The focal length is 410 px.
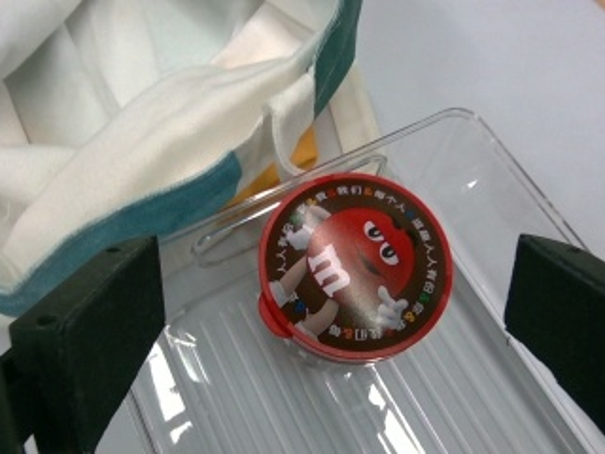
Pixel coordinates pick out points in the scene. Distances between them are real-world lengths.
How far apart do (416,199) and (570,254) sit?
6.4 cm

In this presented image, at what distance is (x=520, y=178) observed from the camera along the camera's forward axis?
238mm

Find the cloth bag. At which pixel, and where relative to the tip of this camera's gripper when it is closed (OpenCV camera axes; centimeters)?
(89, 104), offset (-13.2, -7.7, 12.4)

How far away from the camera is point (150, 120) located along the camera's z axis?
0.17 metres

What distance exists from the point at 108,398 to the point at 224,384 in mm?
127

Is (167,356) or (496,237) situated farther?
(496,237)

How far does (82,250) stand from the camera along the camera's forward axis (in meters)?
0.13

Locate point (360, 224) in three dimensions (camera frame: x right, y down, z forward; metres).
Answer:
(0.019, -0.001, 0.138)

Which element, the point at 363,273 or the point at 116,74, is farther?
the point at 116,74

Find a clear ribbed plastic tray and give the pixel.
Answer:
(484,203)

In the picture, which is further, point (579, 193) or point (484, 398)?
point (579, 193)

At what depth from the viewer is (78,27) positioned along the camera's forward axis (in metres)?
0.27

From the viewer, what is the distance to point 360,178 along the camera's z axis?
0.480 ft

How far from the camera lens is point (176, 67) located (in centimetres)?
25.9

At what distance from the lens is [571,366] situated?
0.08m

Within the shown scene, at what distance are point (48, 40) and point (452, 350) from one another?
11.44 inches

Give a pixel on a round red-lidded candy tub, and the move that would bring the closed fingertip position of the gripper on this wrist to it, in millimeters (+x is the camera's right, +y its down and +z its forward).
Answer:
[358, 265], offset (10, 6, 20)

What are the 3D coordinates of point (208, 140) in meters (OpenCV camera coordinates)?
(-0.039, -0.036, 0.172)

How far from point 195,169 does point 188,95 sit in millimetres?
33

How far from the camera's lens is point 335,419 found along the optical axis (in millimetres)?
185
